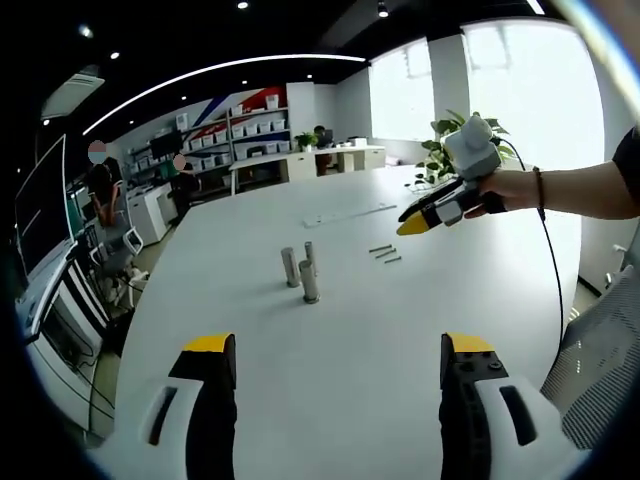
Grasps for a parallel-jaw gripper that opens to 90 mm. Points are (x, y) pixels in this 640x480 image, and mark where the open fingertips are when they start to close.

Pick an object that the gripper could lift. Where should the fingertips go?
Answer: [[294, 284], [323, 279]]

